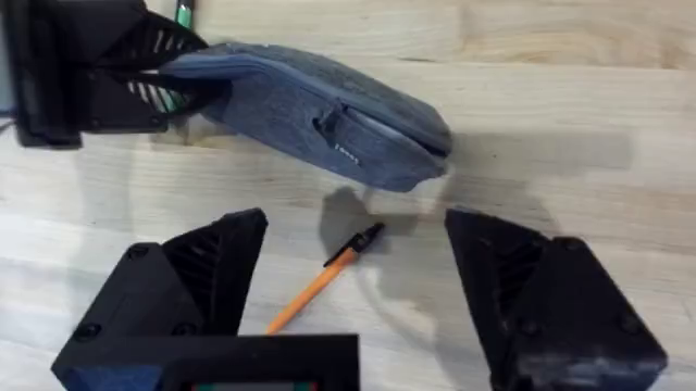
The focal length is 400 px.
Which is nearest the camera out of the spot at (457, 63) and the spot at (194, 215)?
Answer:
spot at (457, 63)
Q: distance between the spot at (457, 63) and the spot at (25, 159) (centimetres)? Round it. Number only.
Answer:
45
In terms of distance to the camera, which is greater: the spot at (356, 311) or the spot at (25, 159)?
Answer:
spot at (25, 159)
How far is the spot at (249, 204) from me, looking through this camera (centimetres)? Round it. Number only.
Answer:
37
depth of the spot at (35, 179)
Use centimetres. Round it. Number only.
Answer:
42
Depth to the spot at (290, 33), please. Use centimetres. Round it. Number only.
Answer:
36
